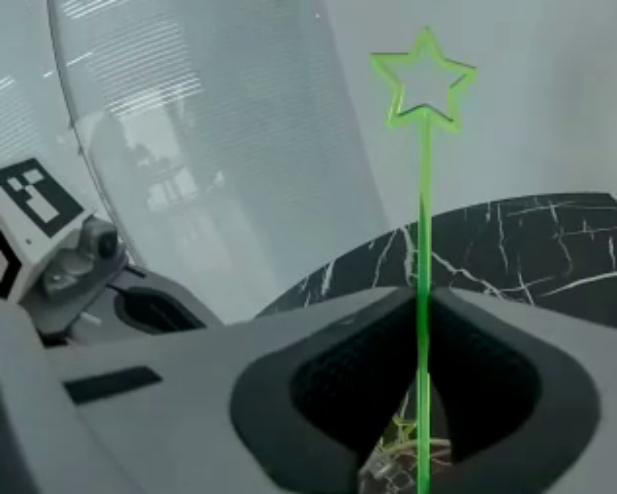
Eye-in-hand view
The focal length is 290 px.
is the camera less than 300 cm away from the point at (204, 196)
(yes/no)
yes

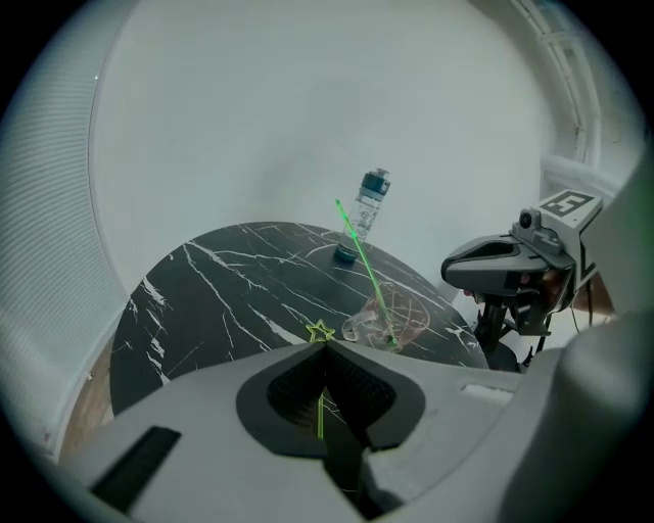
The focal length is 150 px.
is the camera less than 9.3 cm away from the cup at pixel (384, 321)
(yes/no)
no

